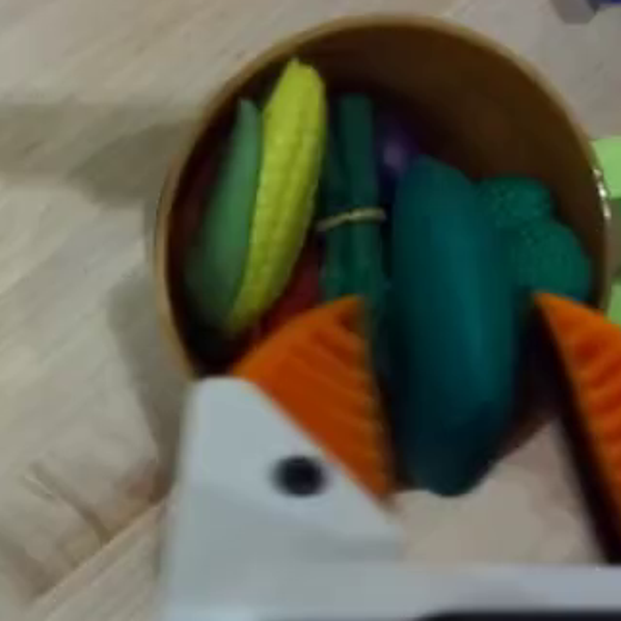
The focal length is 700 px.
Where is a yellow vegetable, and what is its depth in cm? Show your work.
Location: (296, 112)
Opposite edges: (261, 314), (305, 65)
Apparent size = √((305 − 261)² + (314 − 65)²) = 253 px
True size ≈ 7.3 cm
Depth = focal length × true size / apparent size = 700 × 7.3 / 253 = 20.2 cm
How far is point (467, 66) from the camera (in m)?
0.211
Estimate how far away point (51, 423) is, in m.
0.281
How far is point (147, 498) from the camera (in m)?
0.291
